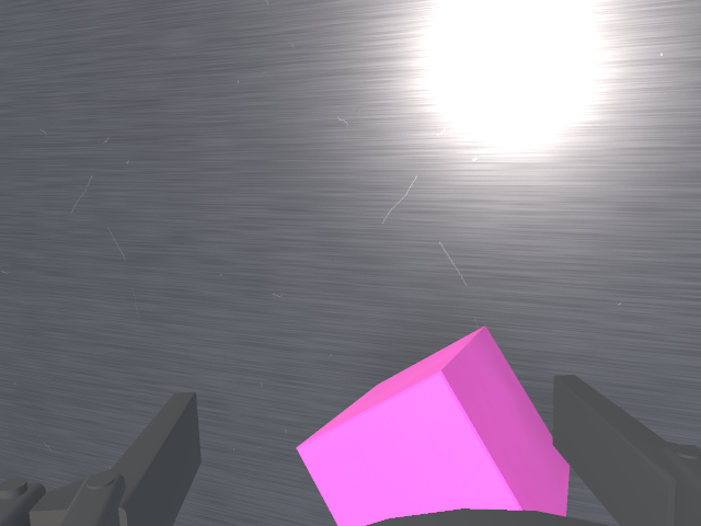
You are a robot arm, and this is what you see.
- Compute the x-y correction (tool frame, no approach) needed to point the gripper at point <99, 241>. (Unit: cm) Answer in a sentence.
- Adjust 15.9 centimetres to the left and 2.1 centimetres up.
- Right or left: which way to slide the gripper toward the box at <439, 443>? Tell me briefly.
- Right, that's it.
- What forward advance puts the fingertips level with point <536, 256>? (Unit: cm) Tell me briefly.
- 13.0 centimetres more.
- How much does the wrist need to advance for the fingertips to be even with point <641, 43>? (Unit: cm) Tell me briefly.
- 12.0 centimetres or so.
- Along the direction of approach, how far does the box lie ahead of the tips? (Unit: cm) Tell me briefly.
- The box: 4.5 centimetres.
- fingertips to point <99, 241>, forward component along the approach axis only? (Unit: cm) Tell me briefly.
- 23.7 centimetres ahead.
